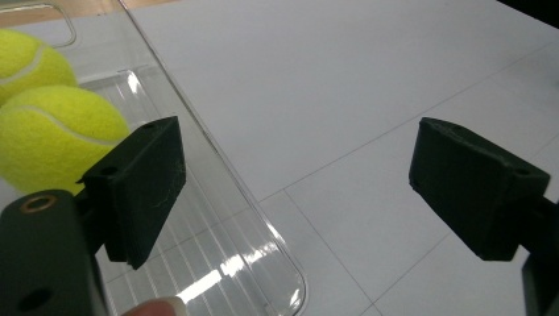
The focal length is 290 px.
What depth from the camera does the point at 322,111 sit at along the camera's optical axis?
0.847ft

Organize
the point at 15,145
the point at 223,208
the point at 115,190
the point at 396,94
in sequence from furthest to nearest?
the point at 396,94 → the point at 223,208 → the point at 15,145 → the point at 115,190

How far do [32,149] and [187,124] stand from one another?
0.349 ft

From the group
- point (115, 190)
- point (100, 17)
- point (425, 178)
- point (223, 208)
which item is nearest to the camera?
point (115, 190)

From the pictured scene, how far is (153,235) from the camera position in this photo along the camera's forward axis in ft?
0.26

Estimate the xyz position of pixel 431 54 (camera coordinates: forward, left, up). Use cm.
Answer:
(35.5, -19.3, 12.9)

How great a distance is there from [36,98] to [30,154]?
2.9cm

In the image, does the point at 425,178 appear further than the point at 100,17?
No

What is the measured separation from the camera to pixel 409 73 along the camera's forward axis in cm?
32.1

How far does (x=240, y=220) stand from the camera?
0.595 feet

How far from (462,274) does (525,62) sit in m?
0.35

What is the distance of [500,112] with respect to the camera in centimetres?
29.8

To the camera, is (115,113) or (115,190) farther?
(115,113)

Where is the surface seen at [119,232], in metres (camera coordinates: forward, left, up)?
(0.069, 0.039, -0.018)

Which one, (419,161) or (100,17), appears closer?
(419,161)

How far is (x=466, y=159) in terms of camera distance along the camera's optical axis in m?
0.08

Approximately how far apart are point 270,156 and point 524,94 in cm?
31.9

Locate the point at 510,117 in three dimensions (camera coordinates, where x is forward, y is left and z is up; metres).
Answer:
(0.295, -0.243, 0.041)

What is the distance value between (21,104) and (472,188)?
0.621ft

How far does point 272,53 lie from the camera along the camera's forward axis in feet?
1.02

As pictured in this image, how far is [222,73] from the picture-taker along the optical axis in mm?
279

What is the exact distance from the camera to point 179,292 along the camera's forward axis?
5.93 inches
